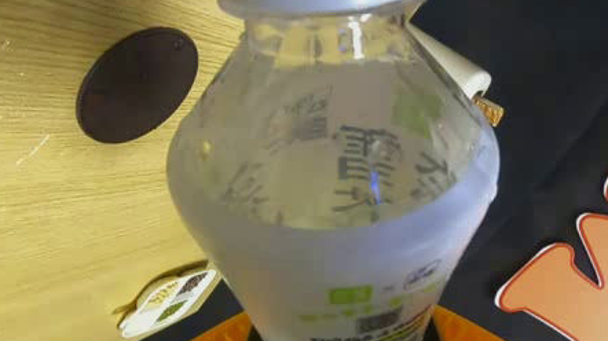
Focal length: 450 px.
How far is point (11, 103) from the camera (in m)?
0.193
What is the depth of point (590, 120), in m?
0.593
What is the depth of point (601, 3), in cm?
60.0
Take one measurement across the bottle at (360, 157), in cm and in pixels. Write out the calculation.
Real size ≈ 5.7 cm
Edge pixels: (185, 118), (496, 188)
Size in the image = √((496 - 185)² + (188 - 118)²) = 319 px
